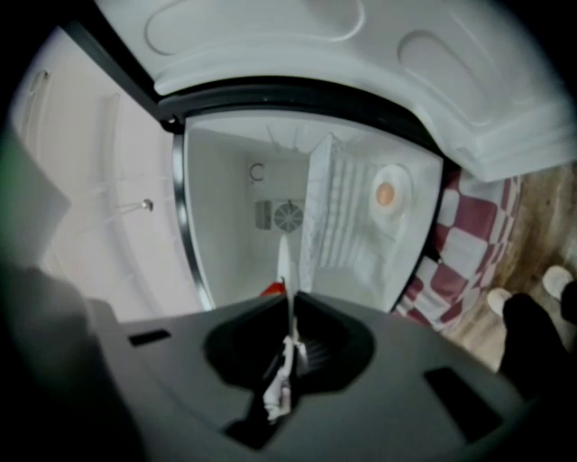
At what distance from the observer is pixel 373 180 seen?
344 mm

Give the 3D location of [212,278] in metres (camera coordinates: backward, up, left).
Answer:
(-0.230, -0.097, 0.149)

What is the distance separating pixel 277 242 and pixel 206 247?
235 mm

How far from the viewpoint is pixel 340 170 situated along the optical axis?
0.35 meters

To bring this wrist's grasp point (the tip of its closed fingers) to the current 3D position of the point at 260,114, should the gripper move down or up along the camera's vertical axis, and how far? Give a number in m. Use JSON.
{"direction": "up", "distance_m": 0.187}

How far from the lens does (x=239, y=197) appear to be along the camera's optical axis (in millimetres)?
339

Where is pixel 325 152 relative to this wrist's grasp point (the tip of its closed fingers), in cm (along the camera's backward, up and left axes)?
(-8.3, 17.0, -6.0)

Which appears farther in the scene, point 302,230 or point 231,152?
point 302,230

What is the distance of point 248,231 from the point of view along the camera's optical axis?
40.6cm

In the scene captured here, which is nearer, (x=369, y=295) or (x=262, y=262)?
(x=369, y=295)

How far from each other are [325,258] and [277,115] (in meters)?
0.41

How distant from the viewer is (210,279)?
22.5 cm

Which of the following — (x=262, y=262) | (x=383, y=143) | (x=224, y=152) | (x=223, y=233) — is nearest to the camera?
(x=383, y=143)

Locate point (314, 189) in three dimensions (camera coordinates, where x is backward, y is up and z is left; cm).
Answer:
(-26.0, 7.7, -4.7)

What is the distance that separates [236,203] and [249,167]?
0.345ft

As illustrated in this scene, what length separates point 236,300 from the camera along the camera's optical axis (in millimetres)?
299

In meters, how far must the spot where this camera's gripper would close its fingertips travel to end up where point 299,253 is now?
0.33

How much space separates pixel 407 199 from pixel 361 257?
242 millimetres

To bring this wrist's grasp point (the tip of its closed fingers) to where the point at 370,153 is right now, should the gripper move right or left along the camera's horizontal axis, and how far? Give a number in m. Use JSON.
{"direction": "right", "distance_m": 0.171}

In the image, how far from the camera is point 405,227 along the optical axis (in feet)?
0.80

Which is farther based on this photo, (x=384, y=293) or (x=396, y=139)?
(x=384, y=293)

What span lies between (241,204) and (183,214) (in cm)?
19.2

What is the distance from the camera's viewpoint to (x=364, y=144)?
187 mm

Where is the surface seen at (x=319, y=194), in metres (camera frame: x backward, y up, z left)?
(-0.219, 0.056, -0.048)

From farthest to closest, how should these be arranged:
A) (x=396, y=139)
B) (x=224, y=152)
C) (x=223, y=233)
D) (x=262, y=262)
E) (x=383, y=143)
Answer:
(x=262, y=262)
(x=223, y=233)
(x=224, y=152)
(x=383, y=143)
(x=396, y=139)

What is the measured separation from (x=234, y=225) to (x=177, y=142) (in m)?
0.22

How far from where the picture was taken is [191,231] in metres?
0.18
